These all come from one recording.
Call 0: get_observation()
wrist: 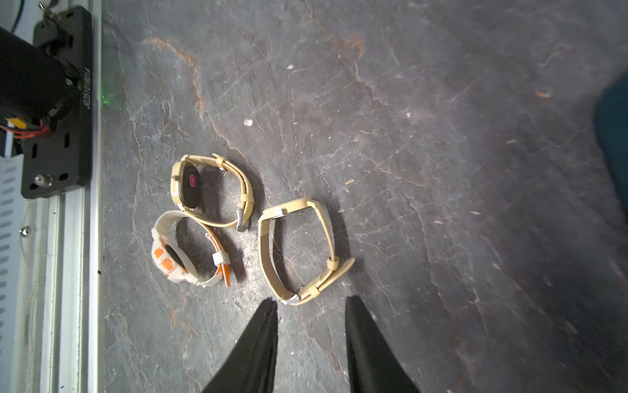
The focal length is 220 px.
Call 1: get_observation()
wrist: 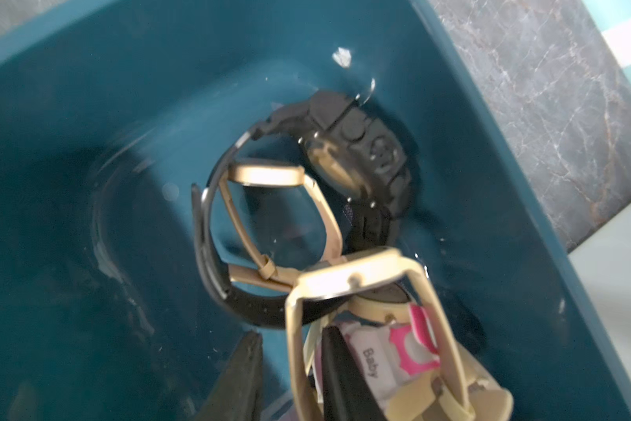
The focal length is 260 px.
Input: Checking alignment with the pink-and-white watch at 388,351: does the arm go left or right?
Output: right
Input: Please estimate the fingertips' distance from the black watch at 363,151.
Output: 7.2 centimetres
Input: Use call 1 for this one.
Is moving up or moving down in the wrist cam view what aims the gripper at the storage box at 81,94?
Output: up
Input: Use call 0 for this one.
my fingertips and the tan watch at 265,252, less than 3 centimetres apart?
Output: nope
